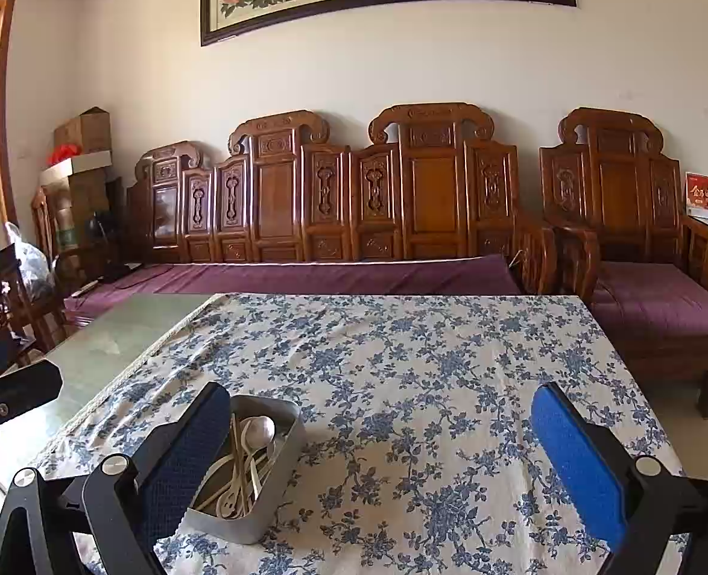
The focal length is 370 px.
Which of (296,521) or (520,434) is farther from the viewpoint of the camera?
(520,434)

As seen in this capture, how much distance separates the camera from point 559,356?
59.6 cm

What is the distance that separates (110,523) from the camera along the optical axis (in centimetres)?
5.0

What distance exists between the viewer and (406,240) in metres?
1.517

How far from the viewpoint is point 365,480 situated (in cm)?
41.6

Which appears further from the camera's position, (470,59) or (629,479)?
(470,59)

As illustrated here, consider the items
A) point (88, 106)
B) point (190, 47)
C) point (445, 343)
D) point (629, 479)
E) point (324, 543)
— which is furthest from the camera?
point (88, 106)

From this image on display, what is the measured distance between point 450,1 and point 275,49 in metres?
0.834

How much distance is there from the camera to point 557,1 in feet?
3.458

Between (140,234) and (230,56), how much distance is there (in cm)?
111.4

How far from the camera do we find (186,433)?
3.45 inches

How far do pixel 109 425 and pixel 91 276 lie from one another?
155.1 centimetres

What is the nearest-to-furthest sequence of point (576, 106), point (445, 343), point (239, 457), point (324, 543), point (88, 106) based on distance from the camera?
point (324, 543), point (239, 457), point (445, 343), point (576, 106), point (88, 106)

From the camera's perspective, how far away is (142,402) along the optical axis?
23.11 inches

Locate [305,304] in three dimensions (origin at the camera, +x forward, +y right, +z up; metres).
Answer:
(0.928, -0.122, -0.043)

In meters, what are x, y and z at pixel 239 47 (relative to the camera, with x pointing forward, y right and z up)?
(1.506, -0.594, 1.181)

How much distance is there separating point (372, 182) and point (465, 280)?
0.590m

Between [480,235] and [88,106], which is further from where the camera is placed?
[88,106]

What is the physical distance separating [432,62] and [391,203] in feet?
2.132

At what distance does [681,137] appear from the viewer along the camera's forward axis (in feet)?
3.600

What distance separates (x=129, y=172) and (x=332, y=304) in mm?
1830

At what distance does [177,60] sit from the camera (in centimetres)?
159.7

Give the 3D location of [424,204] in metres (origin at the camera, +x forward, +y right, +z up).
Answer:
(1.474, 0.287, 0.342)
